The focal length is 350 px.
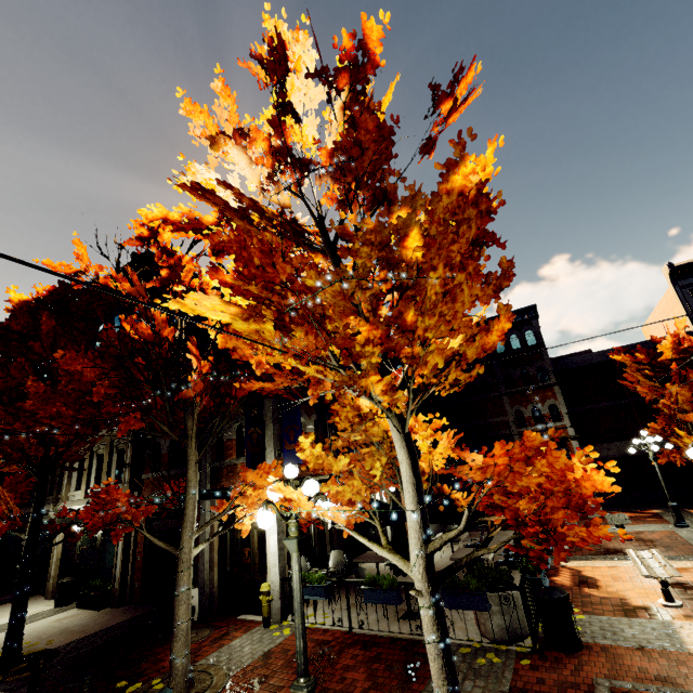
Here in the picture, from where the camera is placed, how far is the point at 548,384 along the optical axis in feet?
67.6

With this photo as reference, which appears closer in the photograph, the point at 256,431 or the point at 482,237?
the point at 482,237

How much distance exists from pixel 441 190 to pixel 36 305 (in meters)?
11.0

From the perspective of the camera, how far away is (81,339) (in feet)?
34.2

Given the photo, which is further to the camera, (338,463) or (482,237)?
(338,463)

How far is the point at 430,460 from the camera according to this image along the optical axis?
542cm

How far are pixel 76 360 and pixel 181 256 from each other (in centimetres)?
346

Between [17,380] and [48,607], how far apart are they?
32.9 ft

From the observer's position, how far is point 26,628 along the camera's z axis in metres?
11.1

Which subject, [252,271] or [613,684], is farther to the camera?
[613,684]

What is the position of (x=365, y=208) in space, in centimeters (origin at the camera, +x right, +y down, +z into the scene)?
(26, -193, 484)

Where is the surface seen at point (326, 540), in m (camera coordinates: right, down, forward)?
(-0.69, 6.67, 11.89)

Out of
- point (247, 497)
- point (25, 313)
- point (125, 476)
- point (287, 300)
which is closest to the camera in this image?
point (287, 300)

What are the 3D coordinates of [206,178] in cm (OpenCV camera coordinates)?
(-221, -266, 547)

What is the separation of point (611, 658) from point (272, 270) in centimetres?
844

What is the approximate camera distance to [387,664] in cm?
660

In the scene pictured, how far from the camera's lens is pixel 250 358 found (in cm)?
597

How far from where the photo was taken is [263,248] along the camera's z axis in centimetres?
367

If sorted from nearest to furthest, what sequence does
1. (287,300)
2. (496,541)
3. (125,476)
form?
(287,300), (125,476), (496,541)

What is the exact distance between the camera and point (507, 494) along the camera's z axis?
3.63 metres

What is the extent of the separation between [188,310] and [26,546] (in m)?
9.63

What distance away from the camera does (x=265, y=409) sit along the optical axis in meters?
11.1

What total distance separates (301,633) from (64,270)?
9364mm
